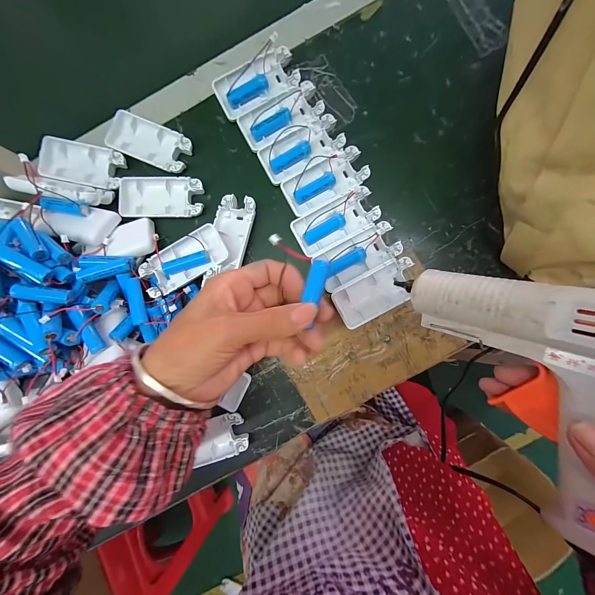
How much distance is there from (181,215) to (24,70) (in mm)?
702

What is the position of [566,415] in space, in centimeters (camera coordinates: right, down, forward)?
(16.8, 7.4, 16.3)

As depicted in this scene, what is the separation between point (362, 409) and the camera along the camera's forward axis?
1.330 feet

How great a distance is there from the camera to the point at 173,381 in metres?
0.16

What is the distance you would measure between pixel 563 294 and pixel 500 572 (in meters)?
0.28

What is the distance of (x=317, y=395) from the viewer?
11.50 inches

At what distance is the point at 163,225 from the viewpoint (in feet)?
0.99

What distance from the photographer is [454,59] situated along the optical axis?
30.1 cm

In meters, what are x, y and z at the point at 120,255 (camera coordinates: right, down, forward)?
(-0.196, -0.047, 0.286)

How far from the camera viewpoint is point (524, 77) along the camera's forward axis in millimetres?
198

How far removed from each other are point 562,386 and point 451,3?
420mm

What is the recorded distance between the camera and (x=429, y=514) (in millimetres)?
292

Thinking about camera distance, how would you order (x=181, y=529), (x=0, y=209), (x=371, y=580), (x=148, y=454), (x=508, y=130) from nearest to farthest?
(x=148, y=454)
(x=371, y=580)
(x=508, y=130)
(x=0, y=209)
(x=181, y=529)

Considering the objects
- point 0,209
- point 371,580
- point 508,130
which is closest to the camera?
point 371,580

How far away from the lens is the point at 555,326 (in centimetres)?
15.6

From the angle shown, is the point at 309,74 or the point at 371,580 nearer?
the point at 371,580

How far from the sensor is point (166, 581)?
2.111 feet

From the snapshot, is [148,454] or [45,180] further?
[45,180]

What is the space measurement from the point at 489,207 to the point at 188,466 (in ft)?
1.24

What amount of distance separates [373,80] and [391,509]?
45.5 centimetres

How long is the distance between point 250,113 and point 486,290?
293 millimetres

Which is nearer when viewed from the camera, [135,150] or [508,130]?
[508,130]

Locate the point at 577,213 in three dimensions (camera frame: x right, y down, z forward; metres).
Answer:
(0.212, -0.063, 0.198)
